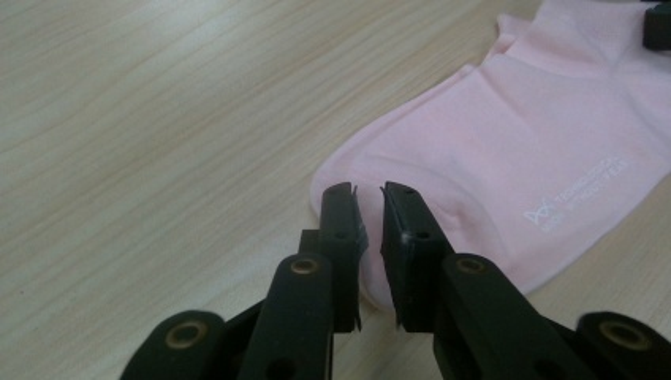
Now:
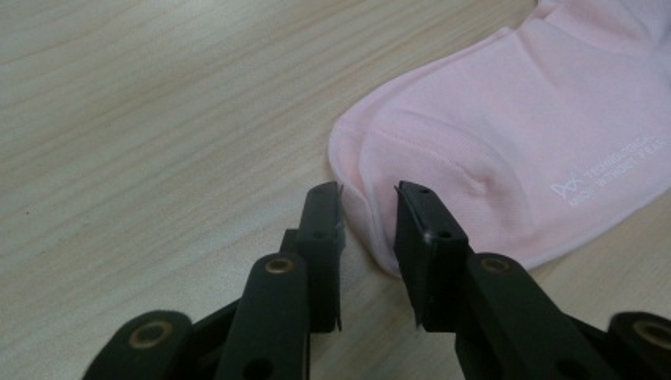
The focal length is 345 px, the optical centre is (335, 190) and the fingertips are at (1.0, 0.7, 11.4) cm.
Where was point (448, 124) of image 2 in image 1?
[419, 165]
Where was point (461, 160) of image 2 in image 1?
[434, 197]
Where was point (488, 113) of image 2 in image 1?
[456, 150]
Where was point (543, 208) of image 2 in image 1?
[518, 236]
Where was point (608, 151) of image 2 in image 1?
[575, 175]
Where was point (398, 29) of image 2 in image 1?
[364, 76]
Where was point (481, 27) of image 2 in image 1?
[442, 66]
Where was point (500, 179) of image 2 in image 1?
[471, 213]
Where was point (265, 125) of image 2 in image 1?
[248, 177]
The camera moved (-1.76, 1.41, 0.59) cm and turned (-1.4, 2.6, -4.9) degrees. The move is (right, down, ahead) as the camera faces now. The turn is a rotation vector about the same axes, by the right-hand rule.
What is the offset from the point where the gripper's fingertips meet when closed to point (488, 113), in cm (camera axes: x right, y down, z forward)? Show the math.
Same point in image 1: (456, 150)
Lens distortion: small
Corrected for the turn = (456, 150) rotated by (1.4, -2.6, 4.9) degrees = (442, 152)
Shift in x = 442 − 488 = -46 px
Pixels from centre = 442 − 335 = 107 px
Depth = (focal length × move right − pixels from centre × move ahead) ÷ shift = (345 × (-1.76) − 107 × 0.59) ÷ (-46) = (-607.2 − 63.13) ÷ (-46) = -670.33 ÷ (-46) = 14.6 cm
Right of the camera = (x − centre x) × depth ÷ focal length = (488 − 335) × 14.6 ÷ 345 = 6.5 cm
Down from the camera = (y − centre y) × depth ÷ focal length = (113 − 190) × 14.6 ÷ 345 = -3.3 cm
From the fingertips = (right, down, depth) − fingertips = (6.5, -3.3, 14.6) − (1.0, 0.7, 11.4) = (5.5, -4.0, 3.2) cm
If I closed now, would that point be between the fingertips? no
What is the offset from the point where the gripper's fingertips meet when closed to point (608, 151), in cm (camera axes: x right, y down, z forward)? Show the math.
Same point in image 1: (575, 175)
Lens distortion: small
Corrected for the turn = (575, 175) rotated by (1.4, -2.6, 4.9) degrees = (553, 186)
Shift in x = 553 − 608 = -55 px
Pixels from centre = 553 − 335 = 218 px
Depth = (focal length × move right − pixels from centre × move ahead) ÷ shift = (345 × (-1.76) − 218 × 0.59) ÷ (-55) = (-607.2 − 128.62) ÷ (-55) = -735.82 ÷ (-55) = 13.4 cm
Right of the camera = (x − centre x) × depth ÷ focal length = (608 − 335) × 13.4 ÷ 345 = 10.6 cm
Down from the camera = (y − centre y) × depth ÷ focal length = (151 − 190) × 13.4 ÷ 345 = -1.5 cm
From the fingertips = (right, down, depth) − fingertips = (10.6, -1.5, 13.4) − (1.0, 0.7, 11.4) = (9.6, -2.2, 2.0) cm
If I closed now, would that point be between the fingertips? no
